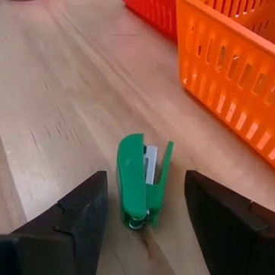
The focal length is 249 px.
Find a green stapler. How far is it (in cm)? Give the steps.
Location: (139, 179)
Endpoints: (132, 229), (145, 145)
Apparent size = √((145 - 132)² + (229 - 145)²) = 85 px
Physical size ≈ 3.6 cm
Depth = focal length × physical size / apparent size = 249 × 3.6 / 85 = 10.5 cm
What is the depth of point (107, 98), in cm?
15.2
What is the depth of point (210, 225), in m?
0.08
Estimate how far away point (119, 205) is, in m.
0.11
